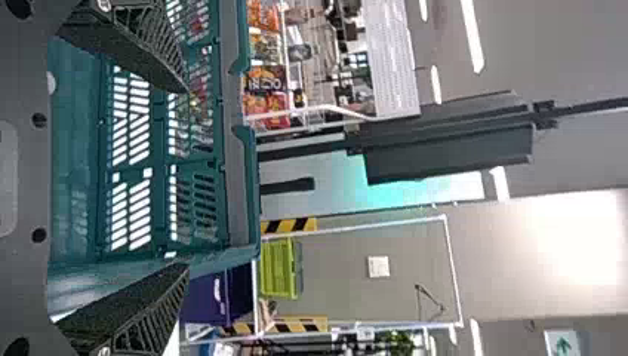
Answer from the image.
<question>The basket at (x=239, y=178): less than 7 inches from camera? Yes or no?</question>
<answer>no</answer>
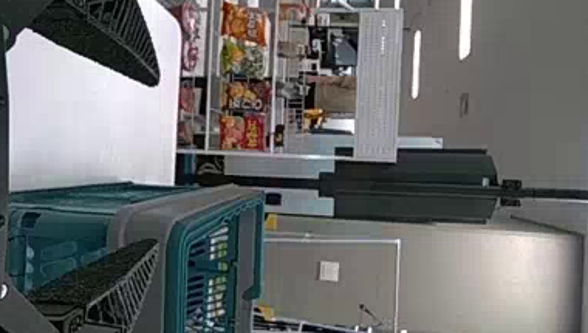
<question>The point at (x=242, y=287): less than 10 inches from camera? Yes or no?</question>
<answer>no</answer>
